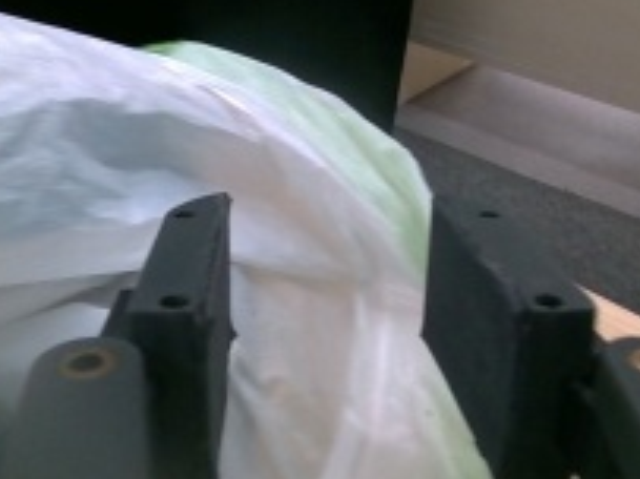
Let me know the depth of the spot at pixel (493, 323). Measure in inches.

About 3.3 inches from the camera.

Along the camera's viewing axis, how much farther is the spot at pixel (427, 92) than the spot at pixel (569, 165) (inches)?

The spot at pixel (427, 92) is 12.7 inches farther back.

What is the direct line distance between the spot at pixel (446, 20) and the spot at pixel (493, 323) (inches)?

~70.3 inches

What distance separates the spot at pixel (74, 363) from the camera (inches)?

The spot at pixel (74, 363) sits about 2.7 inches away.

which of the spot at pixel (496, 423) and the spot at pixel (446, 20) does the camera see from farther away

The spot at pixel (446, 20) is further.

